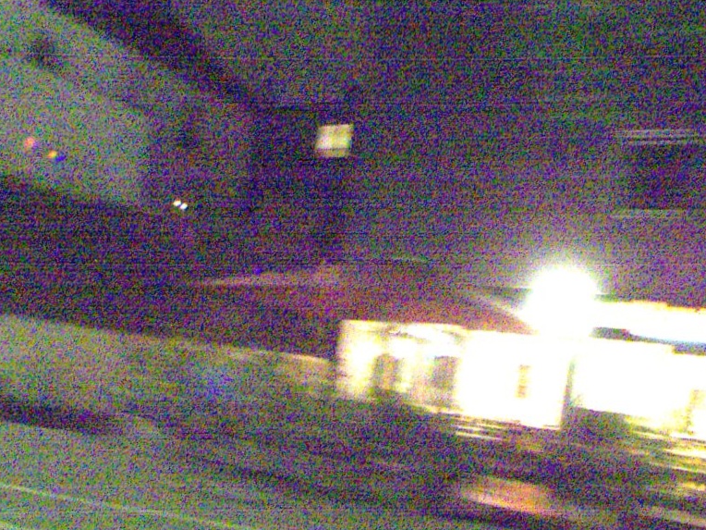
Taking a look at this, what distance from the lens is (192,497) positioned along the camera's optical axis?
9063 millimetres

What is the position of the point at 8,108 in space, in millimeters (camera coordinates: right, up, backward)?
(-6499, 2797, -18010)

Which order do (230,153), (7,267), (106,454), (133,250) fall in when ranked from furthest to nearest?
(230,153) > (133,250) > (7,267) > (106,454)

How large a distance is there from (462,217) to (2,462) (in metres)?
9.17

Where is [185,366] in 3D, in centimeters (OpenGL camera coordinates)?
(-235, -140, -1293)

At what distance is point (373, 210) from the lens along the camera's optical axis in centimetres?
1731

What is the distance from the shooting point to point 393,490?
1048 cm

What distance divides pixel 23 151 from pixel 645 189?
12.0 meters

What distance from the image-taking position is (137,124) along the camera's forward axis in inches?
814

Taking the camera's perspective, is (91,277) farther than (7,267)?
Yes

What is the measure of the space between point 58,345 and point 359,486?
22.3ft

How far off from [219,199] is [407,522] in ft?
54.8

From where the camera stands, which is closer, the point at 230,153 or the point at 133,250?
the point at 133,250

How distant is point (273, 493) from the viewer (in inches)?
399

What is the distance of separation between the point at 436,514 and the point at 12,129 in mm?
12096

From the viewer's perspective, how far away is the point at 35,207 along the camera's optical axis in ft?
48.2

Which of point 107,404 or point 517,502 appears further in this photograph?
point 107,404

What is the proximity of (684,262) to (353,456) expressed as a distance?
250 inches

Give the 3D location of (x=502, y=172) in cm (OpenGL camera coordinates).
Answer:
(262, 153, -1602)

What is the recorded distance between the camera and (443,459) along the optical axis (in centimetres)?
1033

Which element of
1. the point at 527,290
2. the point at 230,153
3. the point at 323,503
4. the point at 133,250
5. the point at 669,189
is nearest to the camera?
the point at 323,503

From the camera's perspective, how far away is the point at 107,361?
1608 cm

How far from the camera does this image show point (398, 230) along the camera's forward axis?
16922 mm
